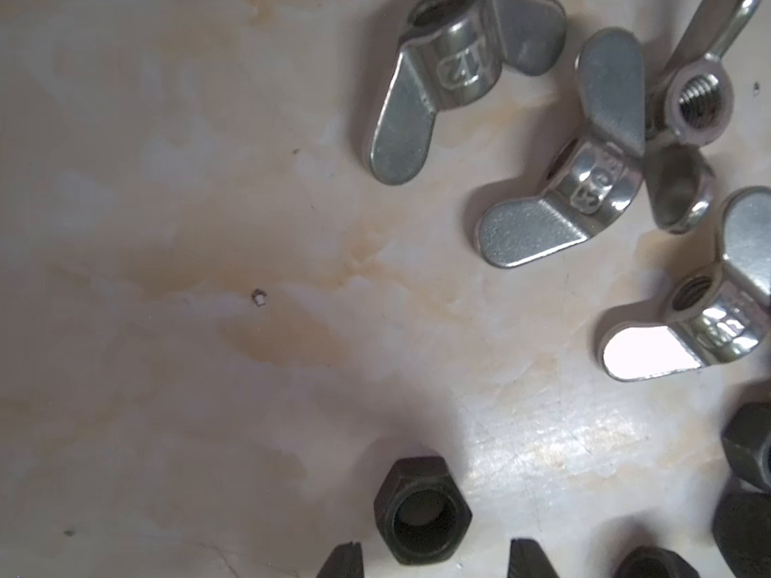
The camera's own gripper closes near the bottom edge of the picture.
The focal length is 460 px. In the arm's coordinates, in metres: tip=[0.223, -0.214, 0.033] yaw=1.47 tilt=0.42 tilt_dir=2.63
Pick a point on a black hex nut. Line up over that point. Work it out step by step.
Black hex nut: at (422, 520)
Going straight down, the gripper lands at: (419, 545)
Gap right in the picture ≈ 0.002 m
Gap up in the picture ≈ 0.002 m
Picture right, in the arm's axes = (cos(yaw), sin(yaw)) = (cos(1.47), sin(1.47)) = (0.101, 0.995)
Picture up, in the arm's axes = (-sin(yaw), cos(yaw)) = (-0.995, 0.101)
Move = gap right × picture right + gap up × picture up = 0.002 × (0.101, 0.995) + 0.002 × (-0.995, 0.101) = (-0.002, 0.002) m
New position = tip + move = (0.223, -0.214) + (-0.002, 0.002) = (0.221, -0.212) m
Distance to move = √((-0.002)² + 0.002²) = 0.003 m
Lined up before the move (within 0.02 m)? 0.003 < 0.02, so yes
